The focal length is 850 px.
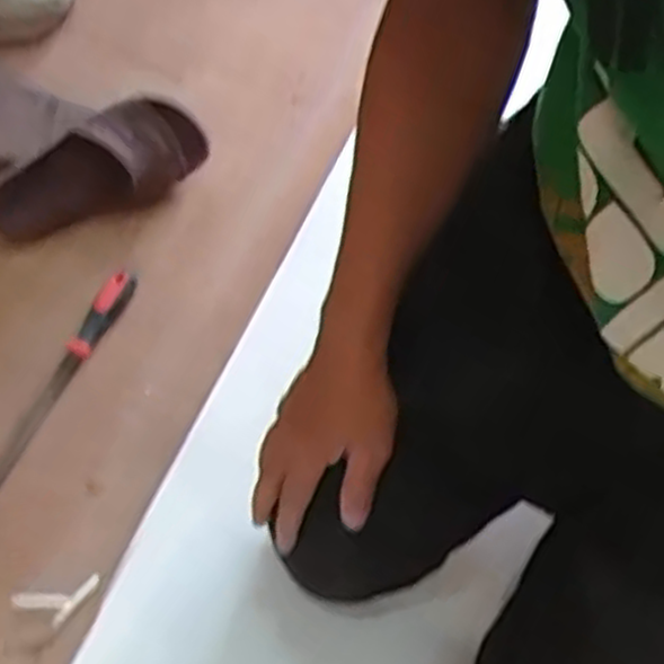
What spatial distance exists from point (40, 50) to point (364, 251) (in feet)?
2.15

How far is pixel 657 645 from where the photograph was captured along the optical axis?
1.708 feet

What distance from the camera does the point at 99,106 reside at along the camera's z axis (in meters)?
0.94

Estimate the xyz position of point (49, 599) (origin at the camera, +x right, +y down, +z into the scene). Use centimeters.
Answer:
(-23.5, 22.2, 68.9)

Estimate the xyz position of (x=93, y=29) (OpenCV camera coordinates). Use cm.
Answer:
(-29.2, -36.9, 103.6)

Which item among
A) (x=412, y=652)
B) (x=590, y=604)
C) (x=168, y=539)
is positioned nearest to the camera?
(x=590, y=604)

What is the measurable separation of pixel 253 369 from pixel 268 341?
32mm

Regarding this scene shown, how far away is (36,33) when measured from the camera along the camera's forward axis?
1023 millimetres

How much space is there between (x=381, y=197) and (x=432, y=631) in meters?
0.33

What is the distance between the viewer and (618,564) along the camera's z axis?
0.54 m

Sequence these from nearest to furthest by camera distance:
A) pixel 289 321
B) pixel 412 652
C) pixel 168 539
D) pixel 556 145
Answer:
pixel 556 145 < pixel 412 652 < pixel 168 539 < pixel 289 321

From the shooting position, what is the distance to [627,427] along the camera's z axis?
56.7 centimetres

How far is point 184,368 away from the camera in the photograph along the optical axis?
32.76 inches

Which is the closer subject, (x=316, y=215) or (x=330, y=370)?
(x=330, y=370)

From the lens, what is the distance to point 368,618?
2.103 feet

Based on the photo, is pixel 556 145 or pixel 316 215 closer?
pixel 556 145

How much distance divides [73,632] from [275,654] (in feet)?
0.59

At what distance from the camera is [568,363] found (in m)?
0.58

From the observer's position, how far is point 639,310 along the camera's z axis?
1.354 feet

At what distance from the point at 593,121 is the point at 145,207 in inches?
22.87

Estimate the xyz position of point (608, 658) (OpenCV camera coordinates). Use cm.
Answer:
(17.0, 20.1, 53.4)

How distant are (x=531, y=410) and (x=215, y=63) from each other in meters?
0.64

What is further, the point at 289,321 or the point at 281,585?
the point at 289,321
